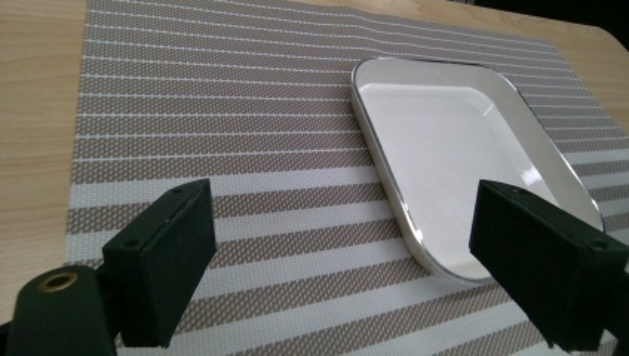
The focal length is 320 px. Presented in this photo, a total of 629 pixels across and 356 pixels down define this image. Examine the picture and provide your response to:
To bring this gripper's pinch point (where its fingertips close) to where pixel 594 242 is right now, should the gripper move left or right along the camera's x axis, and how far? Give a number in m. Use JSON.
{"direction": "right", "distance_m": 0.044}

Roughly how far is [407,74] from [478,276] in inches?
5.67

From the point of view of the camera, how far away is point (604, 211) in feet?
0.800

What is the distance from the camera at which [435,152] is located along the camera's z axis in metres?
0.217

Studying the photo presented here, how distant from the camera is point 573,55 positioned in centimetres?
36.9

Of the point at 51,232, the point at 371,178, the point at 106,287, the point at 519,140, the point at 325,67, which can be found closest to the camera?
the point at 106,287

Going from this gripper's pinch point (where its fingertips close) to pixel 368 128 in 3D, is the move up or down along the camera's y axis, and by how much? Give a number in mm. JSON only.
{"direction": "up", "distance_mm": 36}

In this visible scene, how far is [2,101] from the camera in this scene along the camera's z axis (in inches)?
5.71

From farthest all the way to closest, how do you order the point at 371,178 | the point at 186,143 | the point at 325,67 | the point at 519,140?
the point at 519,140 → the point at 325,67 → the point at 371,178 → the point at 186,143

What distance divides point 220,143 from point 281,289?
81mm

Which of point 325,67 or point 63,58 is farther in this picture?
point 325,67

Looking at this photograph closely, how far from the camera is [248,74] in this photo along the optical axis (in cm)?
19.9

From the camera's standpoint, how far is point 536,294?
0.231 ft

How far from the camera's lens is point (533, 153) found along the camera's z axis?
0.812 feet

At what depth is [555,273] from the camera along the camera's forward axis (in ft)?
0.217

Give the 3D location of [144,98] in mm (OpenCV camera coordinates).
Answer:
(-89, -42, 168)

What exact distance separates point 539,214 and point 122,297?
3.55 inches

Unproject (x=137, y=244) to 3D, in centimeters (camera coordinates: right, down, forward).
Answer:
(-3.5, 1.3, 6.4)

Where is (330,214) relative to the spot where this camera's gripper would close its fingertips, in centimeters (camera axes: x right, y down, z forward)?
(-0.2, 1.1, 5.6)

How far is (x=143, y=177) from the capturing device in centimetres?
14.8

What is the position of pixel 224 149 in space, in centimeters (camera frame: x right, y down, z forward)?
(-4.7, -1.5, 16.8)

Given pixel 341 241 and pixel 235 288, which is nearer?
pixel 235 288

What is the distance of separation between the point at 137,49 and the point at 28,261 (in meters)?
0.122

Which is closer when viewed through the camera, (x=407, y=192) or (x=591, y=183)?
(x=407, y=192)

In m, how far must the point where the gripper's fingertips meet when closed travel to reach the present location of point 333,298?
0.059

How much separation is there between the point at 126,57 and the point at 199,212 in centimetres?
14.3
